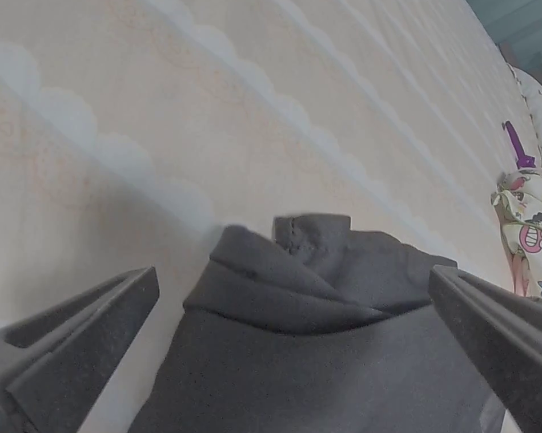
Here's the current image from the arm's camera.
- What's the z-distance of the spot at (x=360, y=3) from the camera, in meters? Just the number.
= 0.229
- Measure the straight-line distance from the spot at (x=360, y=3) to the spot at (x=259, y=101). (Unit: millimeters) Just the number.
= 190
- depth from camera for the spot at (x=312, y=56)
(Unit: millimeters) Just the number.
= 175
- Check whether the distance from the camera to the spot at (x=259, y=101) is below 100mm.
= Nope
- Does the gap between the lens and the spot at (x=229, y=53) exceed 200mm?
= Nope
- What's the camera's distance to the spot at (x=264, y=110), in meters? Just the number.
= 0.147
